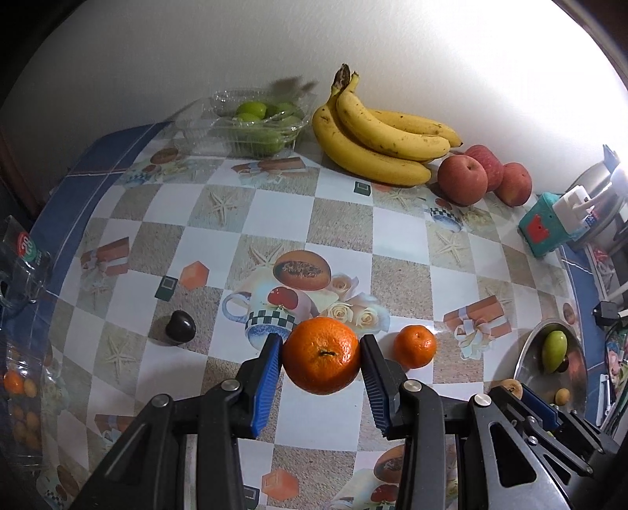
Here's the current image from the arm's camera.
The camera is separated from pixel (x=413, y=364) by 17 cm.
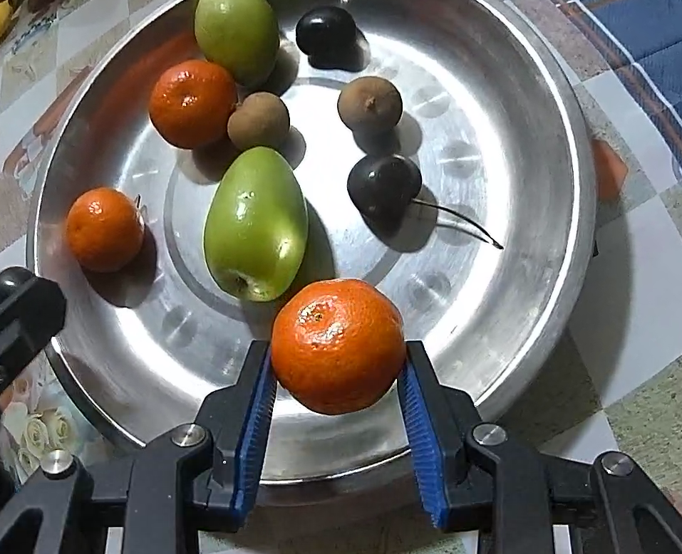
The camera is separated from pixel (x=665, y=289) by 14 cm.
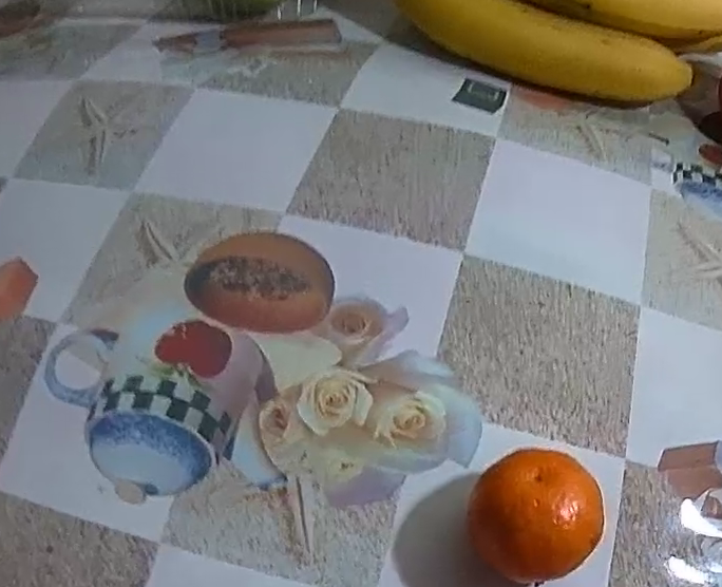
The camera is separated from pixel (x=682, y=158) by 27 cm.
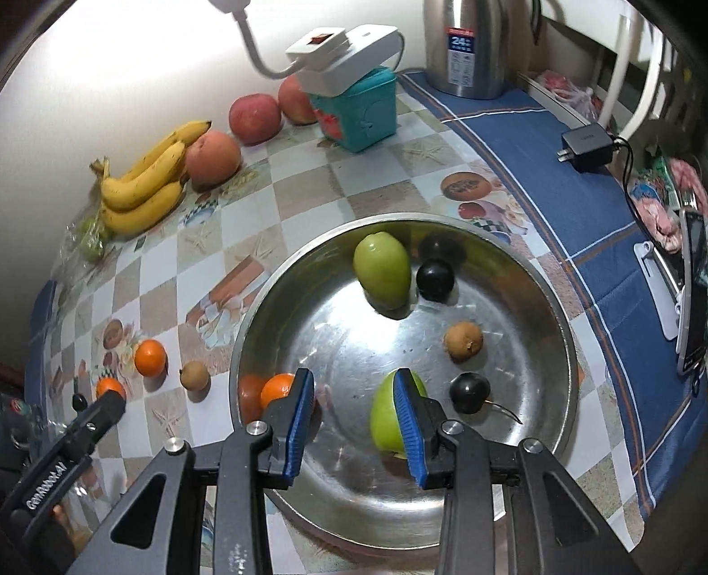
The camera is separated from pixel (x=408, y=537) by 12 cm.
